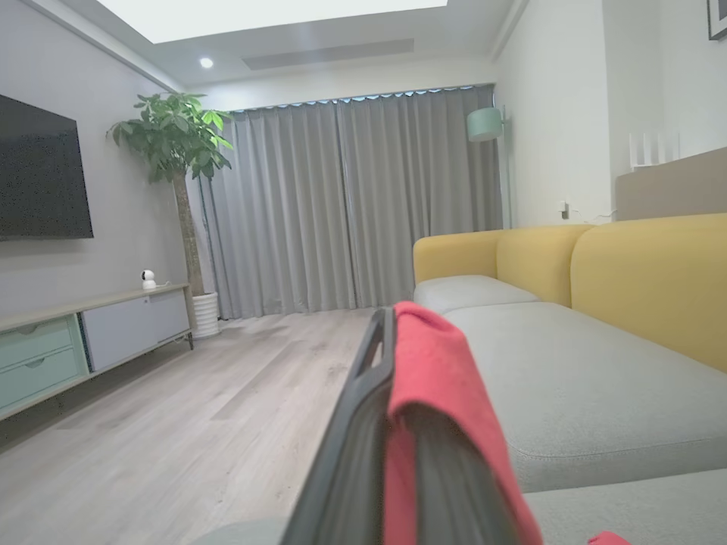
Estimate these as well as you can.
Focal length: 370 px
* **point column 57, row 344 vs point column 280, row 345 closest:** Point column 57, row 344.
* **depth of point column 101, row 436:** 1.6 m.
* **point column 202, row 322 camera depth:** 3.2 m.
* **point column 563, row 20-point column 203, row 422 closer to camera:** Point column 203, row 422.
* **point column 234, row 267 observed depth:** 3.9 m.
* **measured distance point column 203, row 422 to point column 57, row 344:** 0.8 m.
